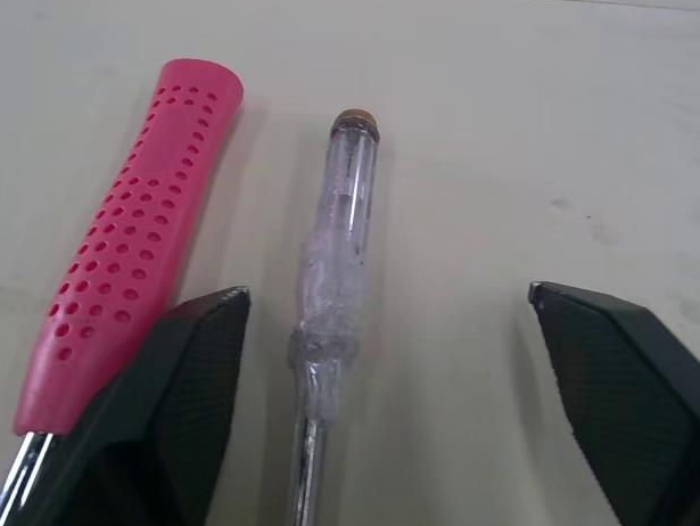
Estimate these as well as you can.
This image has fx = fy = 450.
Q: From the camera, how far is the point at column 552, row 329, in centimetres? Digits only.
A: 9.1
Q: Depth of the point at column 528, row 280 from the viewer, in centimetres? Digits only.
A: 11.4
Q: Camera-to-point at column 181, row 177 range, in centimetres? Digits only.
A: 11.4
